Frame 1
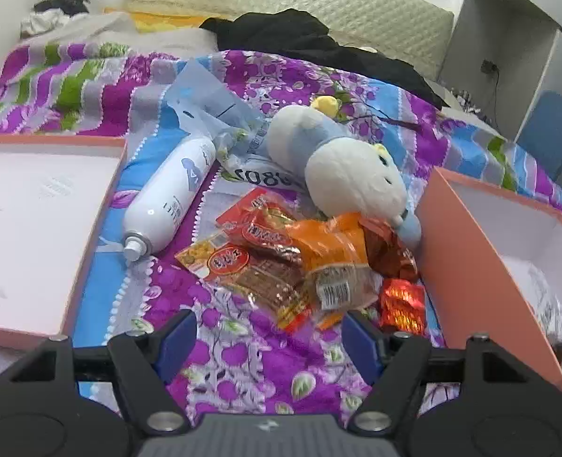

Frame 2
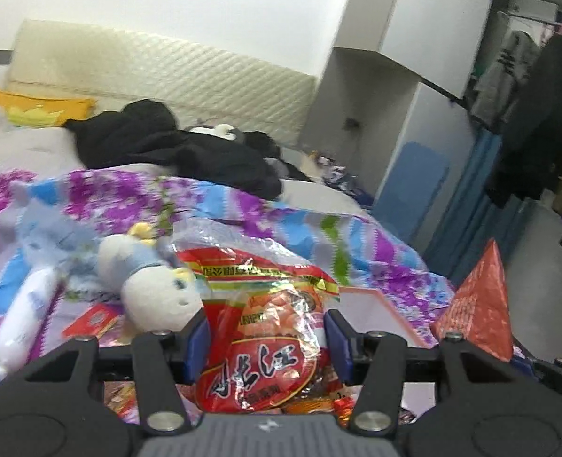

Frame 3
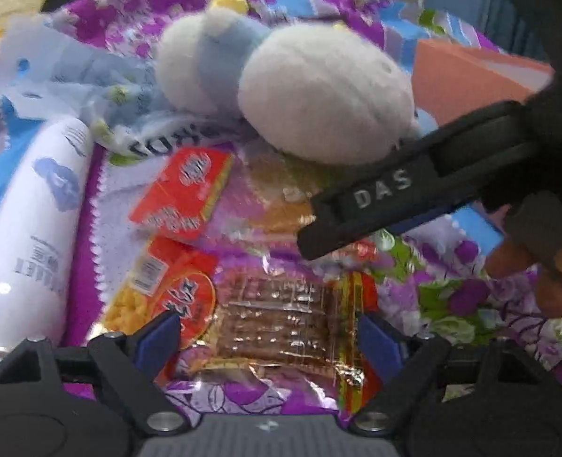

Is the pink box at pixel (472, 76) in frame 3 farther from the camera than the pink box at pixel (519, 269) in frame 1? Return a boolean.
False
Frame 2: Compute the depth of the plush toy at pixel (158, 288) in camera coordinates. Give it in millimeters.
490 millimetres
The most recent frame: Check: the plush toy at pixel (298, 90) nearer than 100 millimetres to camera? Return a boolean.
False
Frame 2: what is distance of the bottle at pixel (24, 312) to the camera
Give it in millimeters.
410 millimetres
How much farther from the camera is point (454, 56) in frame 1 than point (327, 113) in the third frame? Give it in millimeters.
1558 millimetres
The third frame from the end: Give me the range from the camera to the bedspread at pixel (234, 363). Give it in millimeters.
281 millimetres
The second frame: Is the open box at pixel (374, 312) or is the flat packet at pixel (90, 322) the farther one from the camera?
The open box
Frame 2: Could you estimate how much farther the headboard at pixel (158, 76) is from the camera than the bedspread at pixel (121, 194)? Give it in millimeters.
1038 millimetres
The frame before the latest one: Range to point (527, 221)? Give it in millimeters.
1981 millimetres
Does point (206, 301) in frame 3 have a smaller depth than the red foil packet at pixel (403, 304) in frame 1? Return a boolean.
True
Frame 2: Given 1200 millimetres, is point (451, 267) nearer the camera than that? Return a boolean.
False
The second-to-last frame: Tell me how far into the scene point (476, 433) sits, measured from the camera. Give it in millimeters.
50 millimetres
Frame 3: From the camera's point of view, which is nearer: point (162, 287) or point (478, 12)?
Point (162, 287)
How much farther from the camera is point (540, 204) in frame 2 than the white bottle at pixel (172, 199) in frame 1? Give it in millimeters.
1477 millimetres
